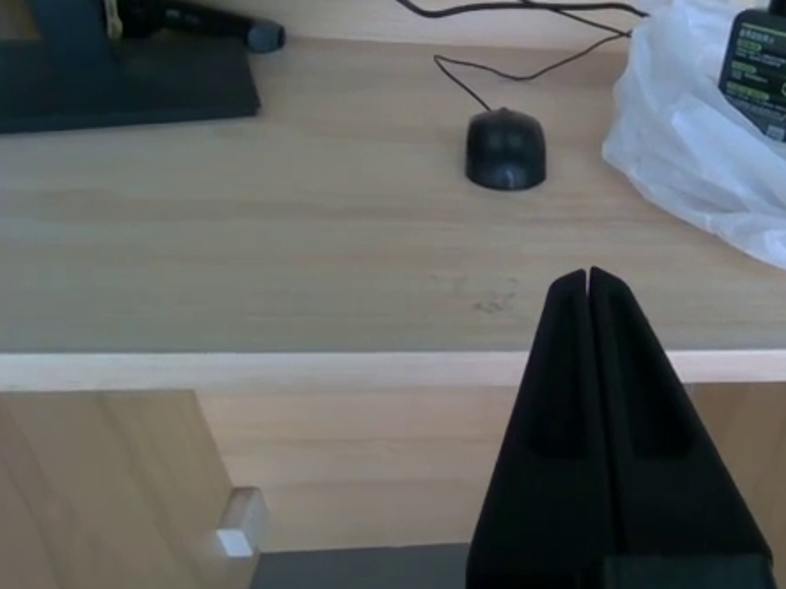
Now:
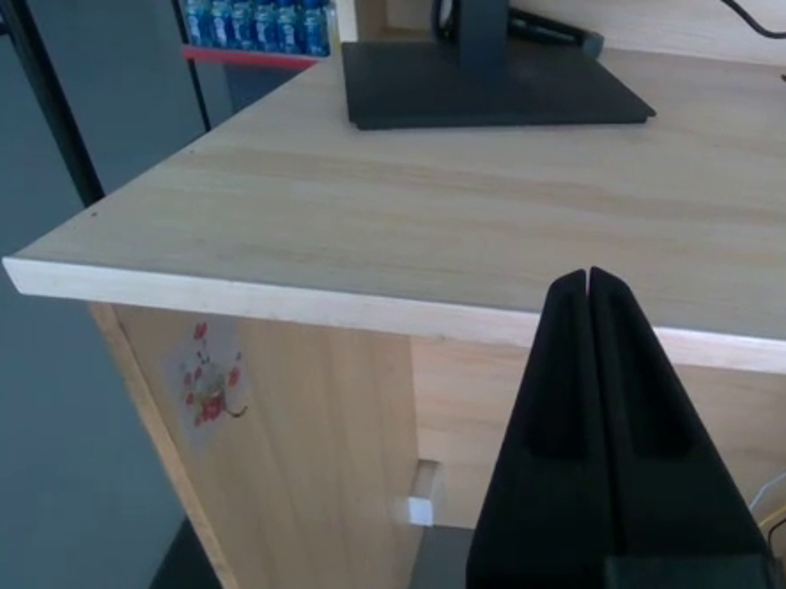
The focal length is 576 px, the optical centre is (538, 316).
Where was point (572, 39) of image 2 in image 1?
[239, 29]
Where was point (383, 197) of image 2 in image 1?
out of view
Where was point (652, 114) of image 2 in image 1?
[258, 105]
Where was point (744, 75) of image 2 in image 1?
[427, 59]
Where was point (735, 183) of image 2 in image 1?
[287, 173]
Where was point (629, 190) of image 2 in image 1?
[146, 190]
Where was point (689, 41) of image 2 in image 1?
[382, 29]
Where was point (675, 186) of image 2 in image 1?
[208, 182]
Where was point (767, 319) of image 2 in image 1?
[158, 315]
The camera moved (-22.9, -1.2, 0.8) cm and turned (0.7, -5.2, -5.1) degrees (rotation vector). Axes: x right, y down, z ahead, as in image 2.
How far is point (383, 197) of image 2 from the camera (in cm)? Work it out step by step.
In image 1: out of view, so can't triangulate
Depth ≈ 29.1 cm
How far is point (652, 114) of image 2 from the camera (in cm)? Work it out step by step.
In image 1: (258, 105)
Lens distortion: small
Corrected for the turn = (258, 105) rotated by (-0.7, 5.2, 5.1) degrees = (339, 100)
Parallax in x = 339 − 652 = -313 px
Pixels from centre = 339 − 538 = -199 px
Depth = (focal length × move right − pixels from centre × move ahead) ÷ parallax = (576 × (-22.9) − (-199) × 0.8) ÷ (-313) = (-13190.4 − (-159.2)) ÷ (-313) = -13031.2 ÷ (-313) = 41.6 cm
